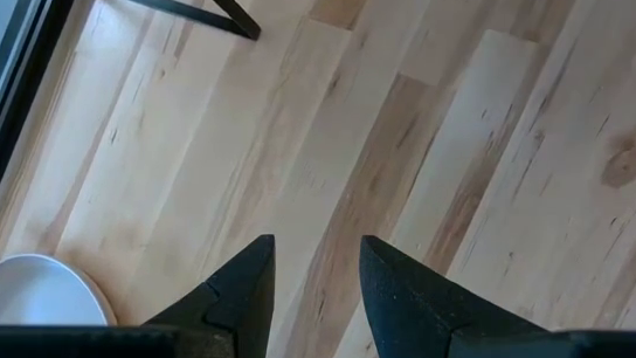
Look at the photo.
1. Which way is the plate seen at (32,290) from the fingertips, left or right, and how far, in cm? Leave out the unit. Positive means left.
25.6
2. Would the hand remain short of the plate seen at (32,290) following a 10 centimetres forward move along its axis?
Yes
3. up/down in my cam frame to face the plate seen at (32,290)
down
